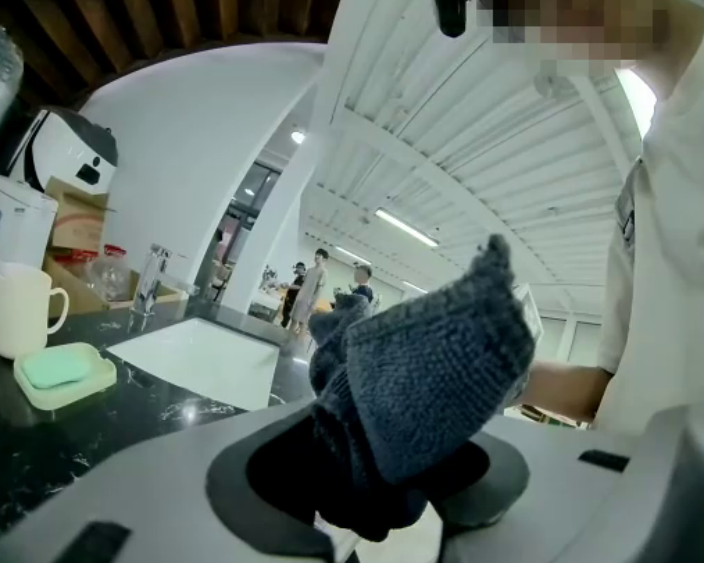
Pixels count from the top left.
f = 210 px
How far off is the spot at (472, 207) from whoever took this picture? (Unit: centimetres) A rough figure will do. approximately 231 centimetres
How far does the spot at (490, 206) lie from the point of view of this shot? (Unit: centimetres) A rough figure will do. approximately 229 centimetres
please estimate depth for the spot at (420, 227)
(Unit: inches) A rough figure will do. approximately 141 inches
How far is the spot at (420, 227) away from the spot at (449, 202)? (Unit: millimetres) approximately 998 millimetres
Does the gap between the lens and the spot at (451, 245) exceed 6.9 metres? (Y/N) N
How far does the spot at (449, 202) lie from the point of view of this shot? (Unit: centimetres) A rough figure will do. approximately 260 centimetres
